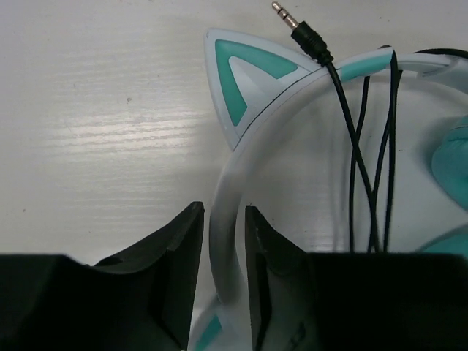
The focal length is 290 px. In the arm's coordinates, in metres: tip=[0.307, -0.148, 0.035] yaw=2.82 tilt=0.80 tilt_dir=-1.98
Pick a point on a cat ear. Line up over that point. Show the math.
Cat ear: at (251, 69)
Going straight down, the gripper lands at: (222, 210)
Error right in the image ~ 0.011 m
Error up in the image ~ 0.066 m
Image right, in the arm's axes = (cos(yaw), sin(yaw)) = (cos(2.82), sin(2.82)) = (-0.949, 0.316)
Image up, in the arm's axes = (-sin(yaw), cos(yaw)) = (-0.316, -0.949)
Move = error right * image right + error up * image up = 0.011 * (-0.949, 0.316) + 0.066 * (-0.316, -0.949) = (-0.031, -0.059) m
Target = tip + move = (0.307, -0.148) + (-0.031, -0.059) = (0.276, -0.207) m
Length of the move = sqrt((-0.031)**2 + (-0.059)**2) = 0.067 m
Lined up already (within 0.02 m)? 0.067 >= 0.02, so no
